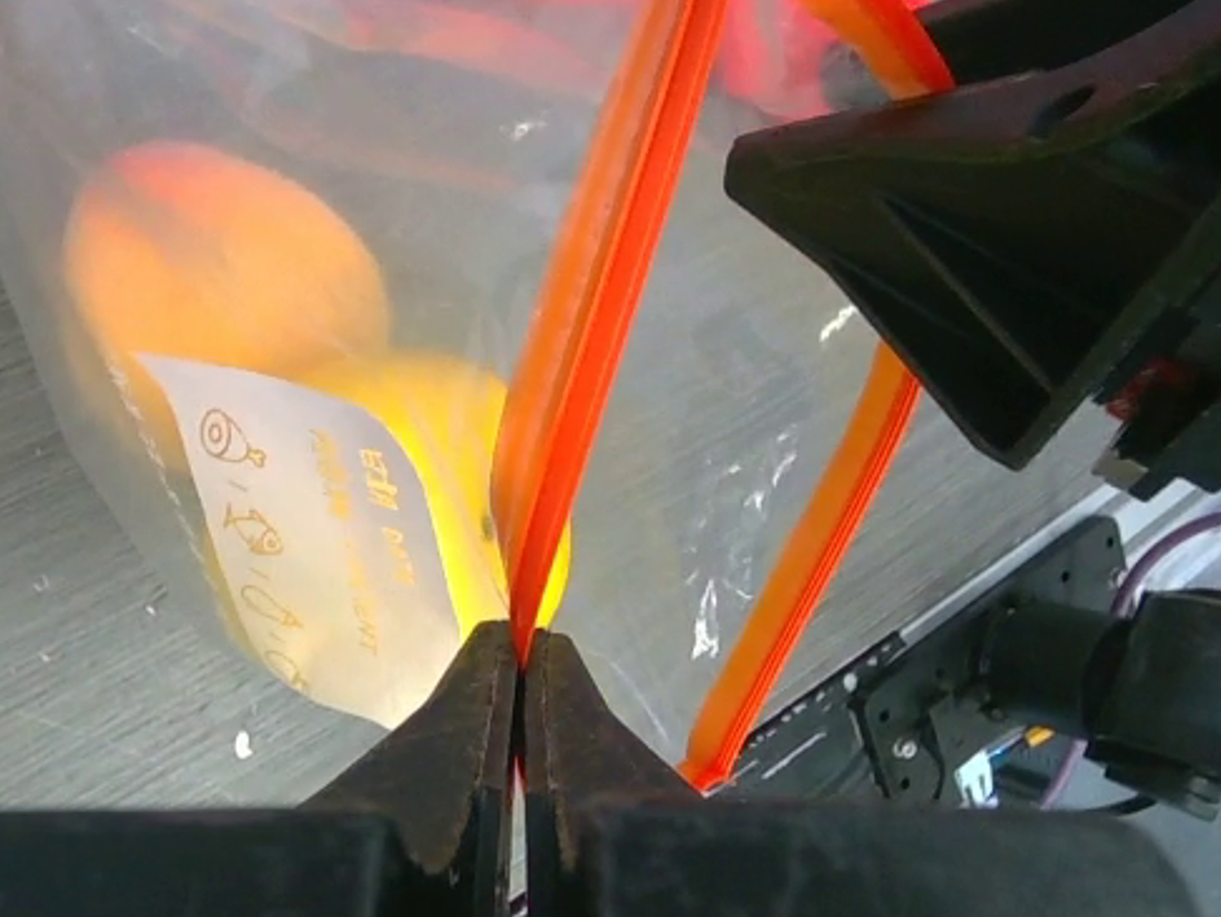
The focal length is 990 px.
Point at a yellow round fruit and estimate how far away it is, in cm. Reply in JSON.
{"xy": [202, 257], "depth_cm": 31.6}
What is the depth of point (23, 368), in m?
0.297
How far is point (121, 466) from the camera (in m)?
0.312
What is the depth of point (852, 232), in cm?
17.9
